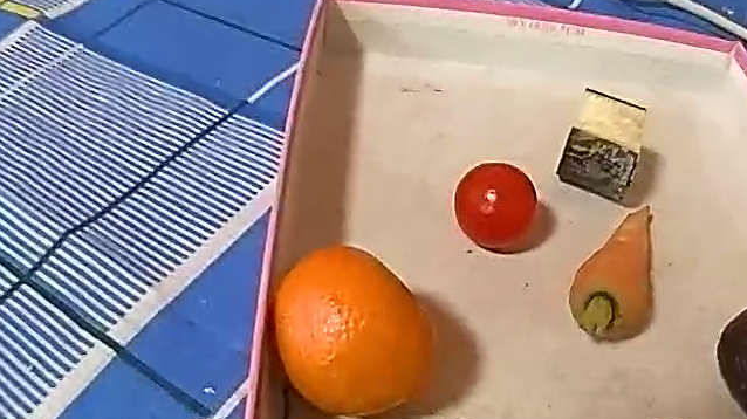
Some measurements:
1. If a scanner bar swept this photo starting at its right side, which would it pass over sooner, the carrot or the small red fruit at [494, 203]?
The carrot
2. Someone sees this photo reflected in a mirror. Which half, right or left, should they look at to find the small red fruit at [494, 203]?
Left
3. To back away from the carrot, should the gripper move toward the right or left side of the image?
Left
